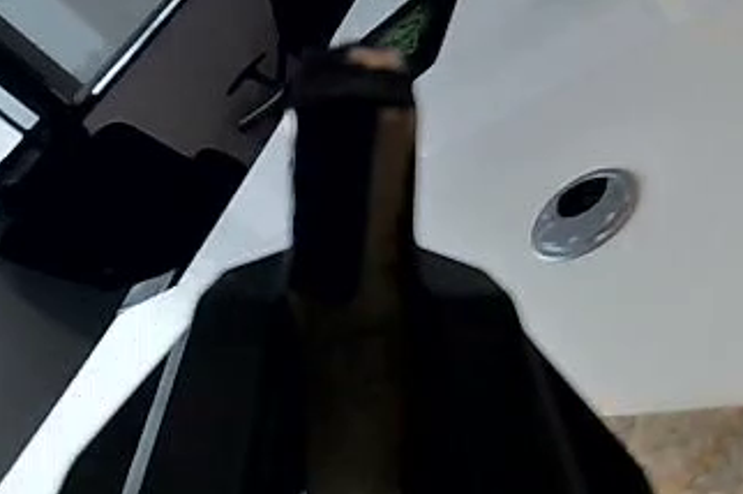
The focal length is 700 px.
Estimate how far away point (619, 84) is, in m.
0.421
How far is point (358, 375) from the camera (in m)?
0.079
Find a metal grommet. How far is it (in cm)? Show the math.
Location: (589, 211)
Endpoints: (534, 248), (636, 180)
Size in pixels = √((636 - 534)² + (248 - 180)²) = 123 px
Physical size ≈ 5.8 cm
Distance = focal length · physical size / size in pixels = 700 · 5.8 / 123 = 33.0 cm
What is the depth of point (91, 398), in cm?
76.2
